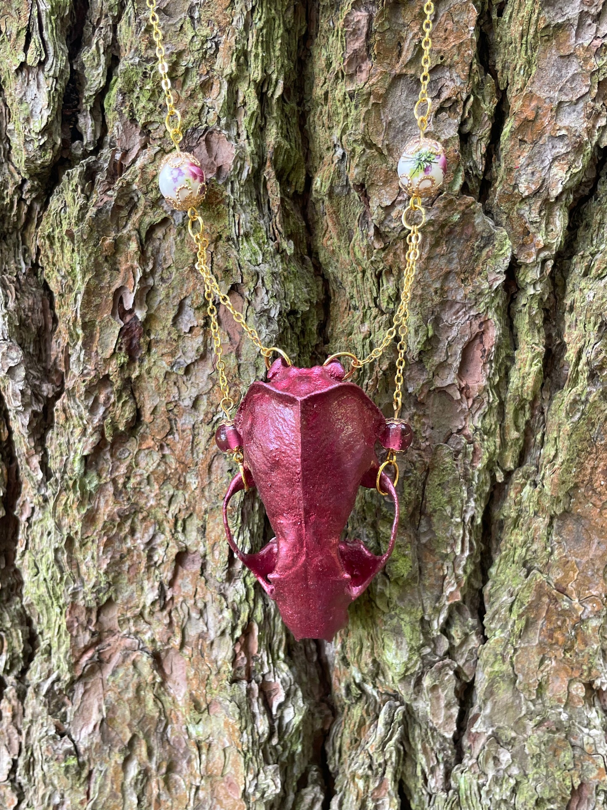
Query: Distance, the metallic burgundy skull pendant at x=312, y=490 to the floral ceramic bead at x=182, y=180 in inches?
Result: 3.3
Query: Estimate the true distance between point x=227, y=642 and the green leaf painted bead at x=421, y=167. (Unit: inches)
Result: 5.4
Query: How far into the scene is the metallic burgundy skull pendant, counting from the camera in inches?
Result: 8.5
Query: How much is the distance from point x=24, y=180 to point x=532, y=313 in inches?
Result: 5.6
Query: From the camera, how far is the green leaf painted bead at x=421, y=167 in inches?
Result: 8.5
